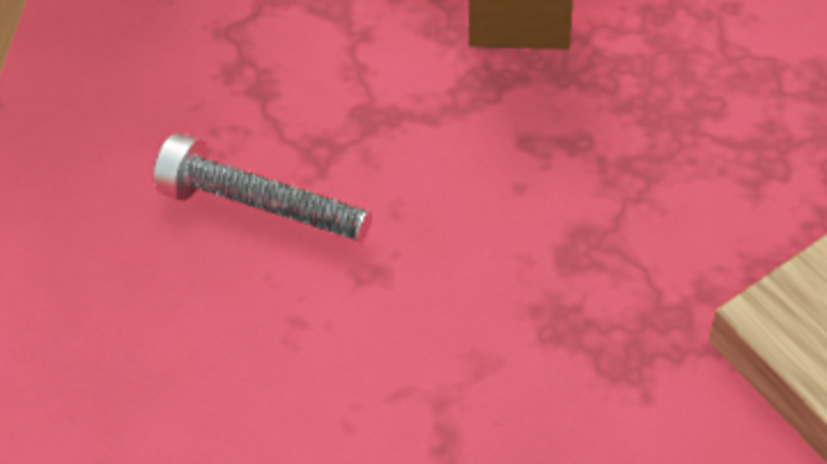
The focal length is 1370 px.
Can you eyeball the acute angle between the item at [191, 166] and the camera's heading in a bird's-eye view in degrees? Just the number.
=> 63
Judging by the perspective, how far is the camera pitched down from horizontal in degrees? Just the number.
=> 55
